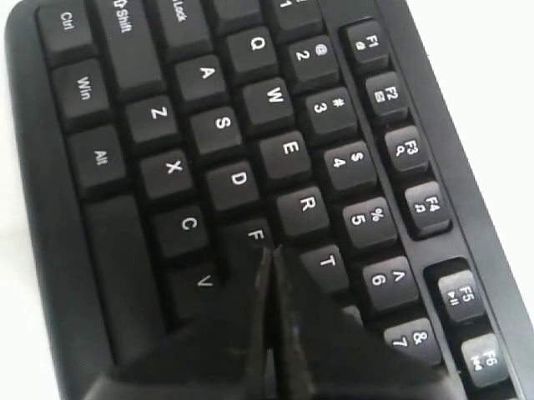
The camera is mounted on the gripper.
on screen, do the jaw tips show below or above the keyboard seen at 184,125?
In the image, the jaw tips are below the keyboard seen at 184,125.
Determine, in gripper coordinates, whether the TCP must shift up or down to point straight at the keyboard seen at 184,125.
Go up.
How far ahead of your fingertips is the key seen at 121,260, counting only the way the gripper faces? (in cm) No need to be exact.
1 cm from the fingertips.
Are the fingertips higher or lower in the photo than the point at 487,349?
In the photo, the fingertips appear higher than the point at 487,349.
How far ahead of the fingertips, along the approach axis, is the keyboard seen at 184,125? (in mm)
That'd be 33 mm.
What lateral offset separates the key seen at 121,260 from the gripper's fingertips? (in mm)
It's 46 mm left.
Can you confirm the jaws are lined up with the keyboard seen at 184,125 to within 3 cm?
no
